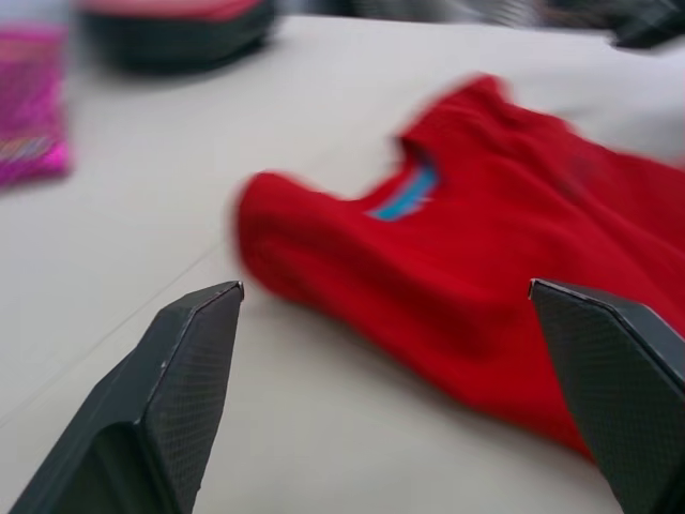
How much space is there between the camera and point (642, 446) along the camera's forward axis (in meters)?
0.064

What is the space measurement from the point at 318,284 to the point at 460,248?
2.96 inches

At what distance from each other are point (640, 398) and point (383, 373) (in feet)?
0.360

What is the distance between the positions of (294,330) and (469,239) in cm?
9.7

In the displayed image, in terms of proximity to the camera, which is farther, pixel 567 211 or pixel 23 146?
pixel 23 146

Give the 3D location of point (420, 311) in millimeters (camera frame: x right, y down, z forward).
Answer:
(30, 22, 165)

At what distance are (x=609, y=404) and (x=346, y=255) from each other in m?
0.112

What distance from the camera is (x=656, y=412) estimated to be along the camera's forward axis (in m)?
0.061

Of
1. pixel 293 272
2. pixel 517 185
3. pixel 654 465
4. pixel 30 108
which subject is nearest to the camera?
pixel 654 465

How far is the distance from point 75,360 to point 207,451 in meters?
0.152

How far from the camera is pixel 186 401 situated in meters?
0.067

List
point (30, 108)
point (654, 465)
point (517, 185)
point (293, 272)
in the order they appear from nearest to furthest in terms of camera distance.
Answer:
point (654, 465) < point (293, 272) < point (517, 185) < point (30, 108)

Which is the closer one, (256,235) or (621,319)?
(621,319)

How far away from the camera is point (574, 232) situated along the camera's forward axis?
0.201 metres

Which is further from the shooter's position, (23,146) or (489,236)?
(23,146)

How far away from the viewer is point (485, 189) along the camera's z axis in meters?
0.251

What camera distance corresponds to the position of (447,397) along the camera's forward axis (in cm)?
15.6

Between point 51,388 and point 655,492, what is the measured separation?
8.24 inches

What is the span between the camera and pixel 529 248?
19.5 cm

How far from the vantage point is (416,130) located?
301 millimetres

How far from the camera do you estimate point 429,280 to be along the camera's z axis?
0.167 m

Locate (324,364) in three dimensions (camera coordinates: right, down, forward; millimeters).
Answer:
(-7, 45, 173)

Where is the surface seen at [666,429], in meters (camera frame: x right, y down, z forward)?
(0.047, 0.025, 0.060)
